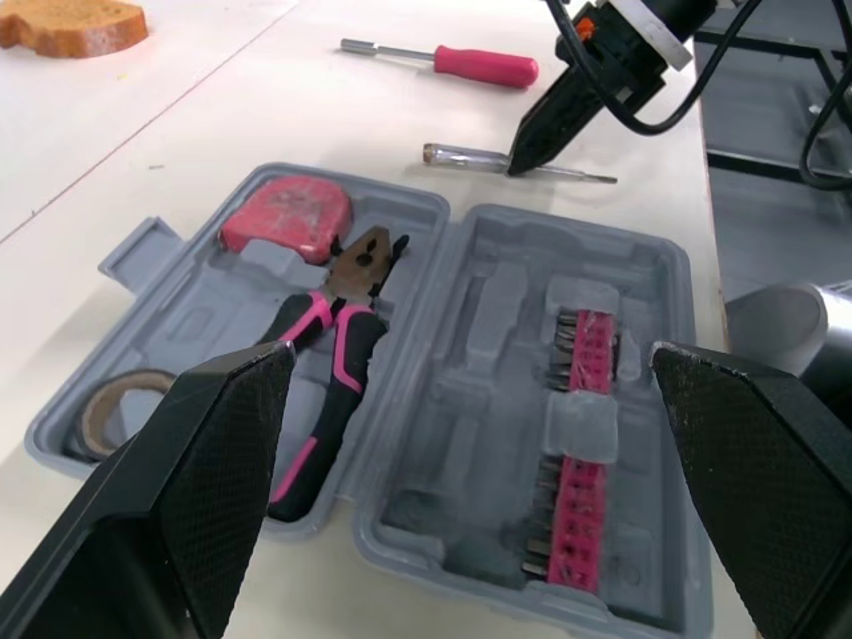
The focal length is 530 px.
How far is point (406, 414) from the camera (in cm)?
20.7
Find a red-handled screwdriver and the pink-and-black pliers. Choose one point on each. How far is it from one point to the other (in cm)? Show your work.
Red-handled screwdriver: at (489, 67), depth ≈ 42.3 cm
Pink-and-black pliers: at (341, 302), depth ≈ 24.8 cm
Gap in the image plane ≈ 21.5 cm
Depth gap = 42.3 - 24.8 = 17.5 cm
Distance = √(gap in the image plane² + depth gap²) = √(21.5² + 17.5²) = 27.7 cm
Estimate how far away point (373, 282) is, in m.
0.254
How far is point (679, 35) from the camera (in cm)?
27.5
